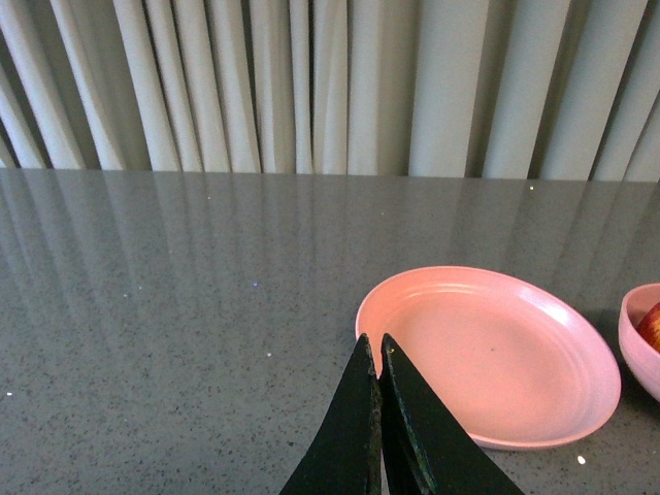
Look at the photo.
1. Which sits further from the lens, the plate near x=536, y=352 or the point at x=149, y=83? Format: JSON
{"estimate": "point at x=149, y=83"}
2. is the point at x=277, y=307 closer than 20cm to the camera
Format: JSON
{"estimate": false}
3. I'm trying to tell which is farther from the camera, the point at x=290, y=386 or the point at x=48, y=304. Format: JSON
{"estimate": "point at x=48, y=304"}
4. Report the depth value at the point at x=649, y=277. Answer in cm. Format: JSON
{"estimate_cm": 46}
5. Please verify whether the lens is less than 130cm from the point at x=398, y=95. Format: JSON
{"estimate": true}
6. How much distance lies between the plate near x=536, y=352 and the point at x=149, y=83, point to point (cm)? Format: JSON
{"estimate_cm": 65}
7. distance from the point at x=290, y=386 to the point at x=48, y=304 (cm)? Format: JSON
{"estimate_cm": 26}
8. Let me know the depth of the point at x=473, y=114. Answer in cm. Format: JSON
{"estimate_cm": 67}
